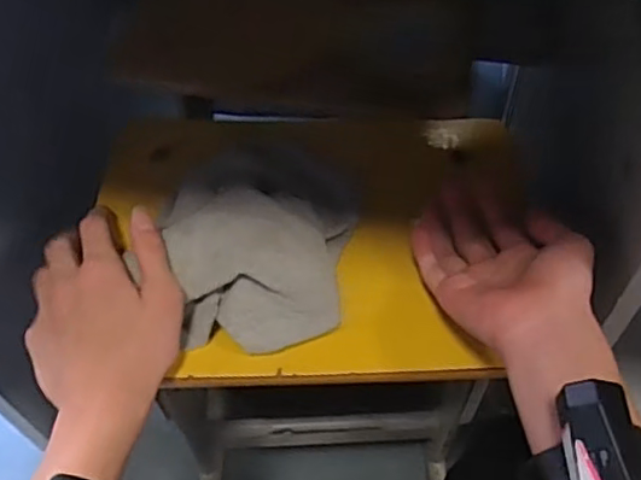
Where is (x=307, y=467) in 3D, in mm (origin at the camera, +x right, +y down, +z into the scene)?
(-15, 281, 860)

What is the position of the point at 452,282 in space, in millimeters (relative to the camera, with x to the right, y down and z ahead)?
(90, 29, 463)

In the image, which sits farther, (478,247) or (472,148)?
(472,148)

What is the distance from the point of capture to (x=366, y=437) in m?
0.756

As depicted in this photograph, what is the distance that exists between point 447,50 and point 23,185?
0.431m

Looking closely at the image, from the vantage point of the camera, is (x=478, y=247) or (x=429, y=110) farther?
(x=429, y=110)

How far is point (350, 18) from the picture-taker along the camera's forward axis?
62.9 centimetres

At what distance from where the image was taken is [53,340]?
456 mm

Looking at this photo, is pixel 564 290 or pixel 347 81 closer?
pixel 564 290

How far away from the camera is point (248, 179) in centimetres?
52.4

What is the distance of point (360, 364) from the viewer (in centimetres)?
47.8

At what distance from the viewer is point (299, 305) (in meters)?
0.475

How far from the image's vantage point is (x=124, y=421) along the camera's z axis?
419 millimetres

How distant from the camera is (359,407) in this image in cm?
83.0

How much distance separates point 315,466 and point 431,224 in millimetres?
464

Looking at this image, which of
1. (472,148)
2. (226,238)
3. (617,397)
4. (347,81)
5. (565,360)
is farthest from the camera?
(347,81)

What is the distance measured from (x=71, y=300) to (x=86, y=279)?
0.053 feet

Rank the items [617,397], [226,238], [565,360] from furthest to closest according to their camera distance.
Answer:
1. [226,238]
2. [565,360]
3. [617,397]

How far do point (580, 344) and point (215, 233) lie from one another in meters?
0.243

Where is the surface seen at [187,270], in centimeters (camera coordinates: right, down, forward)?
(-8.9, 2.1, 48.1)

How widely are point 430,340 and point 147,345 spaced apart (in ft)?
0.629

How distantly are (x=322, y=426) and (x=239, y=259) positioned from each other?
347 mm

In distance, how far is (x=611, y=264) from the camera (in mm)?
422
